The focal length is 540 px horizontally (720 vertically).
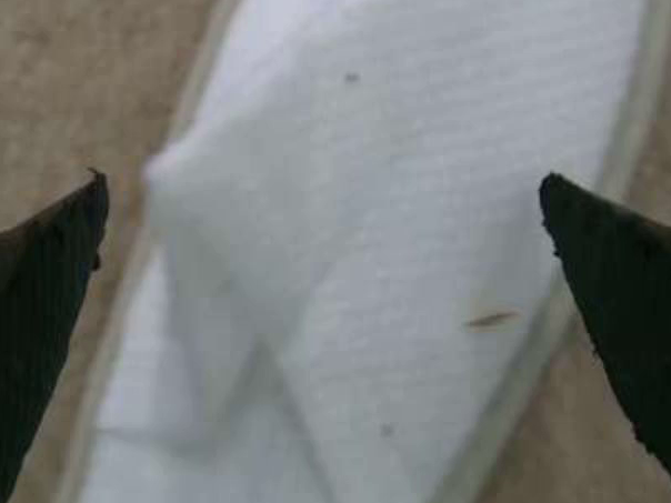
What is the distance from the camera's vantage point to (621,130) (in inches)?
5.62

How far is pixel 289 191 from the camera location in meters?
0.123

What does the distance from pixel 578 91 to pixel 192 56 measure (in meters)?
0.107

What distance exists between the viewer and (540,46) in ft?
0.439

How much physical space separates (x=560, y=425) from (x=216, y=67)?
0.389ft

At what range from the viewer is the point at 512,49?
133 millimetres

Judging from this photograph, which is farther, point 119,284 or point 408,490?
point 119,284

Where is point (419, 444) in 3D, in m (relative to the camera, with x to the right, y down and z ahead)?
(0.019, 0.034, 0.133)

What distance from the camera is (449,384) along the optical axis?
0.134 meters

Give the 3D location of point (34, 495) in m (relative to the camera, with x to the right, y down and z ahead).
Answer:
(-0.088, 0.054, 0.153)

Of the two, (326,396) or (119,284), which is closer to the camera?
(326,396)

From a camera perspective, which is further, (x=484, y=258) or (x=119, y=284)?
(x=119, y=284)

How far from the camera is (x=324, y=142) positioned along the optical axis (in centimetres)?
12.5

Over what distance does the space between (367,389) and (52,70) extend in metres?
0.126

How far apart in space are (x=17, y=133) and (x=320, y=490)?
0.418 ft

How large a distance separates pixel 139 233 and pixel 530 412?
0.113 metres

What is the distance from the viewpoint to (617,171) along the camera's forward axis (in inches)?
5.62

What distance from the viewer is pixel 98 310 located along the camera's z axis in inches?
6.11

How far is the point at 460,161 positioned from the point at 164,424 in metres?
0.091

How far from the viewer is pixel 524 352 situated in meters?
0.139

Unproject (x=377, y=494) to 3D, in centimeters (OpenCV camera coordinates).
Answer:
(0.9, 4.3, 13.1)
